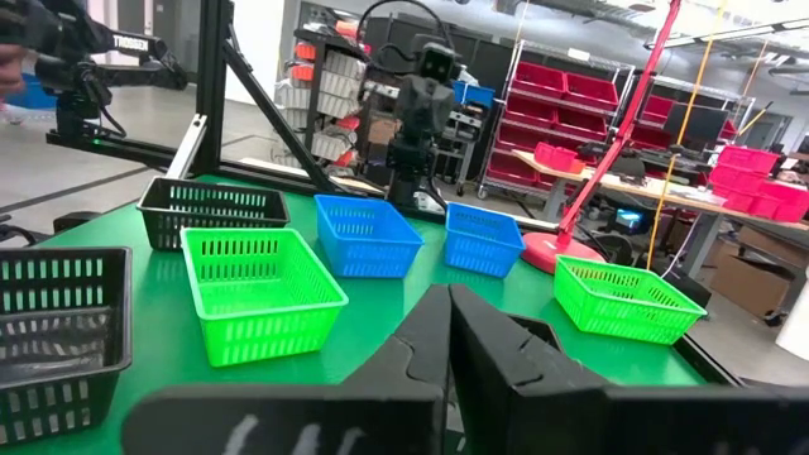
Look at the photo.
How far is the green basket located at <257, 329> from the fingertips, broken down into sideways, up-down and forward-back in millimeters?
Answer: 121 millimetres left, 119 millimetres down and 161 millimetres forward
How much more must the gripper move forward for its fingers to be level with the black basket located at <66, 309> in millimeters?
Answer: 183 millimetres
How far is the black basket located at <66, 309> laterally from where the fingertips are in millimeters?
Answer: 281 millimetres left
